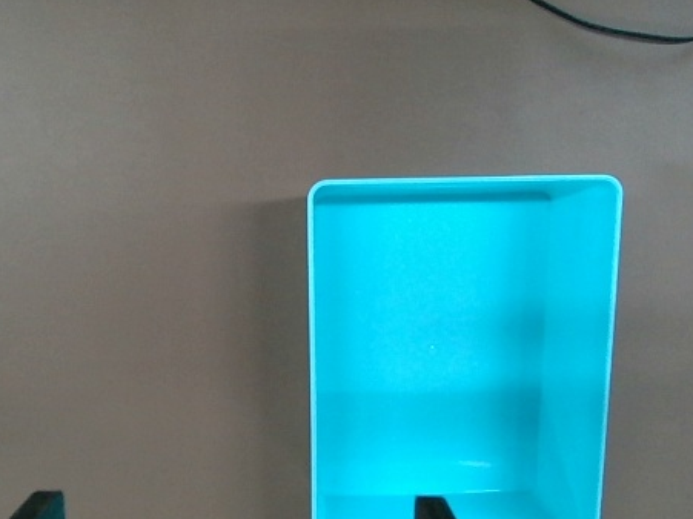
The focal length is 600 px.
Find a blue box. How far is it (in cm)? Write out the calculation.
Location: (461, 292)
Edge pixels: (311, 372), (609, 368)
Size in the image = sqrt((609 - 311)**2 + (372 - 368)**2) = 298 px
Actual size ~ 25.5 cm
Depth = focal length * actual size / size in the image = 600 * 25.5 / 298 = 51.3 cm
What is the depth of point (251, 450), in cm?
58.6
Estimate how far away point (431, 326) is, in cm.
56.7
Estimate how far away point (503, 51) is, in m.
0.530
